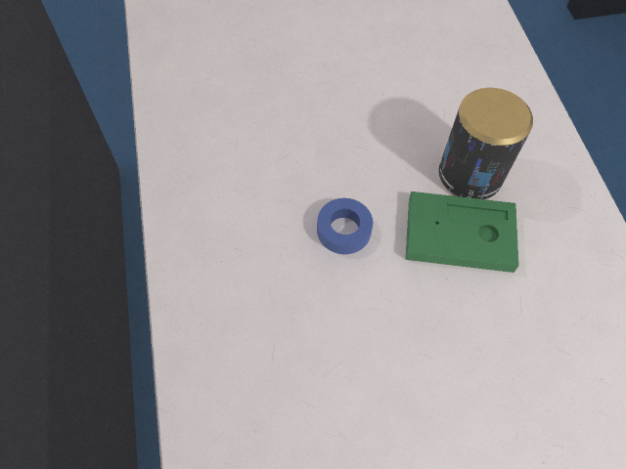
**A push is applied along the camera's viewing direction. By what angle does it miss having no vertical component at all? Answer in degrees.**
61 deg

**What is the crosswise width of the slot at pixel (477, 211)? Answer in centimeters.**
1.2 centimetres

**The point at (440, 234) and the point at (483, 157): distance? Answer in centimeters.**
9.1 centimetres

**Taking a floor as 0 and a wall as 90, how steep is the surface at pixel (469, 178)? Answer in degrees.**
90 deg

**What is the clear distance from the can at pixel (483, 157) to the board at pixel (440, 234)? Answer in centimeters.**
0.5 centimetres

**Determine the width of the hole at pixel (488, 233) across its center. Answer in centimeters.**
2.2 centimetres

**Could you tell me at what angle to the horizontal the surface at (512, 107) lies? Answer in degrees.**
0 deg

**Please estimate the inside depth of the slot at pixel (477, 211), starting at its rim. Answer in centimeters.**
0.3 centimetres

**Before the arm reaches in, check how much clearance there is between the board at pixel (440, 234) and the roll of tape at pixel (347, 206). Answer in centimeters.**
3.9 centimetres

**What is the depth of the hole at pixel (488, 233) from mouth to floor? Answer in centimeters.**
0.7 centimetres

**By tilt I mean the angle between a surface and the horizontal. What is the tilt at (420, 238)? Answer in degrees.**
0 deg

